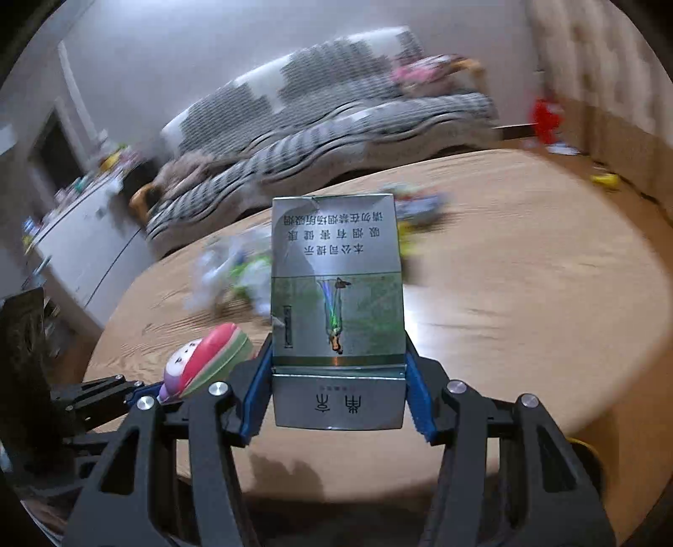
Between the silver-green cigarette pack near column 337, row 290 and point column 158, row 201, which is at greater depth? Point column 158, row 201.
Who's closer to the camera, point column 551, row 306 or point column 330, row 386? Point column 330, row 386, I think.
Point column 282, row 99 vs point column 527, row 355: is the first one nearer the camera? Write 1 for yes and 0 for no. 0
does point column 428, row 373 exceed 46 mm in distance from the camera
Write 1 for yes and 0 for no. 1
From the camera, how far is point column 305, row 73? Roughly 1057 mm from the viewpoint.
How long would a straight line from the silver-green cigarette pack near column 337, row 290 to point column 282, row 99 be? Somewhere around 1422 mm.
